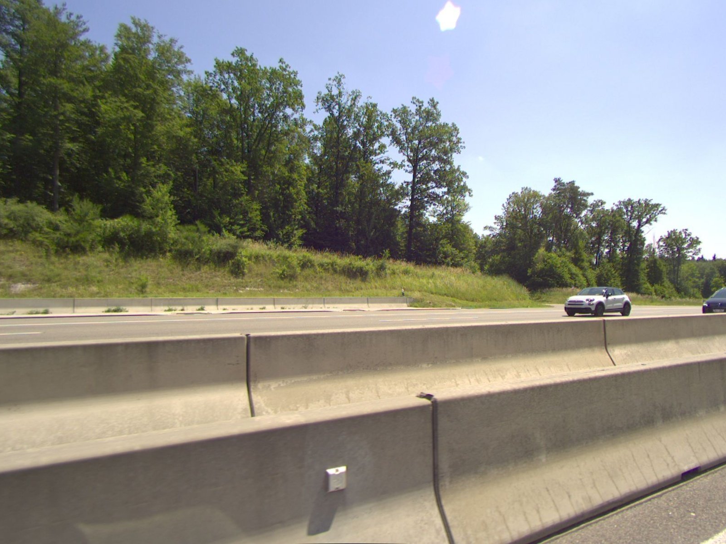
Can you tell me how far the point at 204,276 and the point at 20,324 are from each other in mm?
14936

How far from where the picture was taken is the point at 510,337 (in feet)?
20.8

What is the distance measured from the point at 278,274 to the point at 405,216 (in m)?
25.7

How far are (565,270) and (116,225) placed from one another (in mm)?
64914

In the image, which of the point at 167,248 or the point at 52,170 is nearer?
the point at 167,248

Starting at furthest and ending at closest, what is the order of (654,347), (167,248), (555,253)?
(555,253)
(167,248)
(654,347)

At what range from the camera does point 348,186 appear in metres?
64.8

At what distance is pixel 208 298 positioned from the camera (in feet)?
83.6

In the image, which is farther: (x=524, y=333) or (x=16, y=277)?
(x=16, y=277)

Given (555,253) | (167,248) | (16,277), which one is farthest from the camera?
(555,253)

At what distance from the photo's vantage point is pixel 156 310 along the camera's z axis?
22.6 metres

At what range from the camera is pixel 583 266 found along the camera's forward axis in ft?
255

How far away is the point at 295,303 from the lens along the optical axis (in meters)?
28.4

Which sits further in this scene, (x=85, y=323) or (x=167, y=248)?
(x=167, y=248)

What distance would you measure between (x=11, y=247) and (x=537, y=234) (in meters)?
74.6

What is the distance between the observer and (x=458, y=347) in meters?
5.80

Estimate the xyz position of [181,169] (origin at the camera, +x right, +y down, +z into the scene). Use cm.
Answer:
(-2175, -1181, 5336)

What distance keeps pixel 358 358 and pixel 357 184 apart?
48705mm

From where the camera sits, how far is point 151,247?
30.1 metres

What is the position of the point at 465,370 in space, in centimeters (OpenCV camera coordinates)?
(131, 122, 574)

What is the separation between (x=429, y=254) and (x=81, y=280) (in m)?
39.8

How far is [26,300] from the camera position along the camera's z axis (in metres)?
20.8

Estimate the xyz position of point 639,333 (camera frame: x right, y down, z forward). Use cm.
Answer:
(495, 107, 808)
